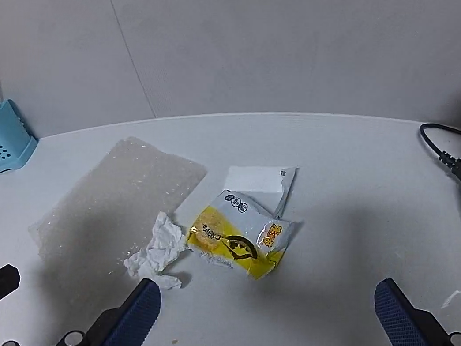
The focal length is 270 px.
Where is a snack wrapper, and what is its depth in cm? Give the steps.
Pixel: (235, 232)
Endpoints: (201, 211), (280, 259)
Apparent span = sqrt((280 - 201)^2 + (259 - 211)^2) = 92 px
Actual span: about 9.0 cm
Depth = focal length * actual span / apparent span = 270 * 9.0 / 92 = 26.4 cm
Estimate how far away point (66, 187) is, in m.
0.333
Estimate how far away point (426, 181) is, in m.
0.293
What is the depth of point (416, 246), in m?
0.251
